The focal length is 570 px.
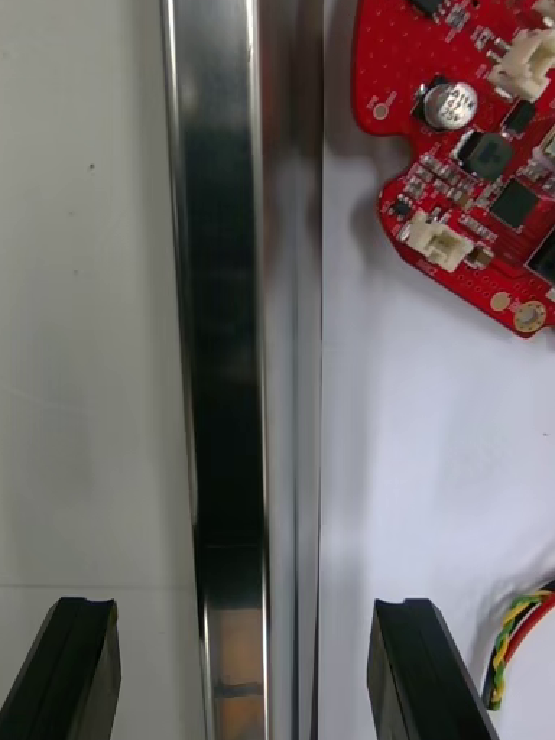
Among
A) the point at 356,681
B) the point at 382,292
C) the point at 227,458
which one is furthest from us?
the point at 356,681

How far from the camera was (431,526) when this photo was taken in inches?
4.84

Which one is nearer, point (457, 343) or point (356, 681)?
point (457, 343)

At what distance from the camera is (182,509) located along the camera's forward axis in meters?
0.123

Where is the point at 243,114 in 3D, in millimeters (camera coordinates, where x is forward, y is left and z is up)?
(67, 4, 31)

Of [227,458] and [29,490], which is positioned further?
[29,490]

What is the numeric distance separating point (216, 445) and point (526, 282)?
60 millimetres

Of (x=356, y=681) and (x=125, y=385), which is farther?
(x=356, y=681)

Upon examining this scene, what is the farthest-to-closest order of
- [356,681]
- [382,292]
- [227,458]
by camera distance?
1. [356,681]
2. [382,292]
3. [227,458]

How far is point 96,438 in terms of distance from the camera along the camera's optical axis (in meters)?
0.117

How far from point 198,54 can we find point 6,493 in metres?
0.099

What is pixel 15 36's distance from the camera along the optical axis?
0.294 feet

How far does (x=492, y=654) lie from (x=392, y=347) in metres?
0.074

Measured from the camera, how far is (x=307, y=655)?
125 millimetres

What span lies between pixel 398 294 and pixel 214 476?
0.157 ft

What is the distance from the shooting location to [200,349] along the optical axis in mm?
77

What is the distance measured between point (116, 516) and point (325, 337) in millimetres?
60

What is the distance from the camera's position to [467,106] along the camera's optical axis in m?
0.079

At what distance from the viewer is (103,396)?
113mm

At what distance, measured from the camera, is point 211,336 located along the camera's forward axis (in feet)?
0.250

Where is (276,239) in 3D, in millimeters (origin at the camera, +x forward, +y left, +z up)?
(77, 0, 18)

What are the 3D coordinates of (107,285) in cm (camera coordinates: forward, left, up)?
(10.5, 3.2, 1.6)

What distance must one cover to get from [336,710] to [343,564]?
0.137ft
